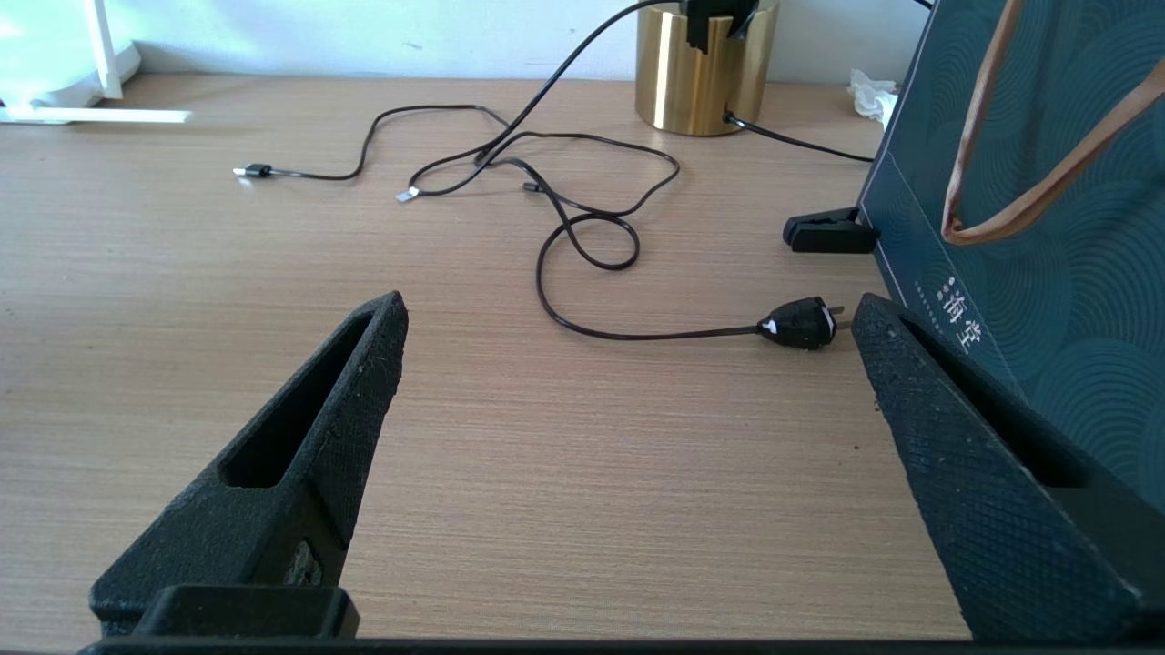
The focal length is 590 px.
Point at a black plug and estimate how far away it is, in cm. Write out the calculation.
Location: (798, 326)
Opposite edges: (771, 313), (836, 330)
Apparent size = sqrt((836 - 771)**2 + (330 - 313)**2) = 67 px
Physical size ~ 4.0 cm
Depth = focal length * physical size / apparent size = 590 * 4.0 / 67 = 35.2 cm
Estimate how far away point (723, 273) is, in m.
0.404
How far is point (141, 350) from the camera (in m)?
0.368
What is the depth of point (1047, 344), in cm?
25.2
